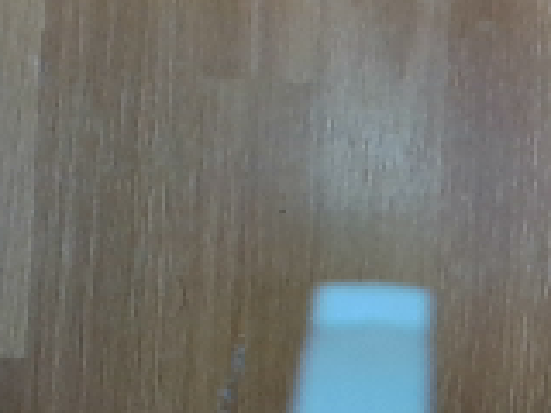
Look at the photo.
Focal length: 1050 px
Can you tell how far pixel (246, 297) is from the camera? Its depth is about 212 mm.
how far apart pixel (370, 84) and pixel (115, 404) Just about 82 mm.
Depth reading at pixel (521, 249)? I'd say 214 mm.
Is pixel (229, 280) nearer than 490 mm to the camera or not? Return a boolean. true
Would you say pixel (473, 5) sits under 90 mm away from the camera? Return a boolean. false
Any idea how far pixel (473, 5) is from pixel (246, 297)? Straight line: 75 mm.
